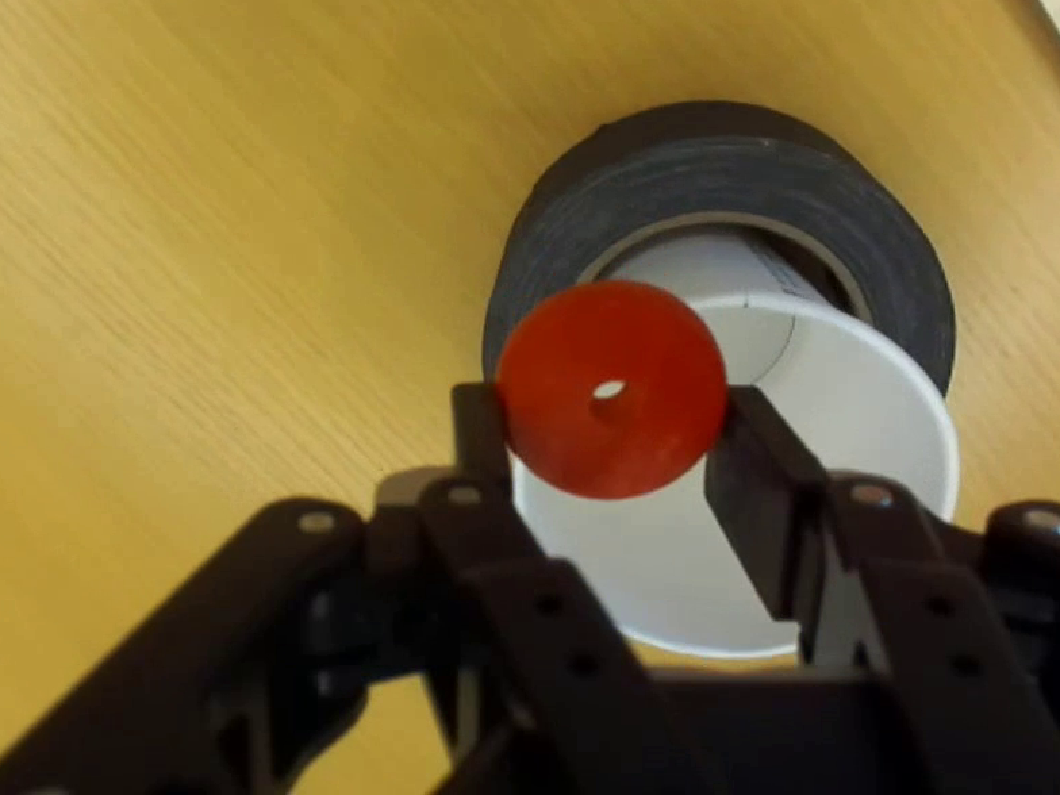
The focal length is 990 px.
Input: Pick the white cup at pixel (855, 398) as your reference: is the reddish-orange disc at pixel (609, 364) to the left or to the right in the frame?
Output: left
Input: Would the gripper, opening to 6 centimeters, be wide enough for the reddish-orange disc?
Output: yes
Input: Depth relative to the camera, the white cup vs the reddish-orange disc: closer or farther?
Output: farther
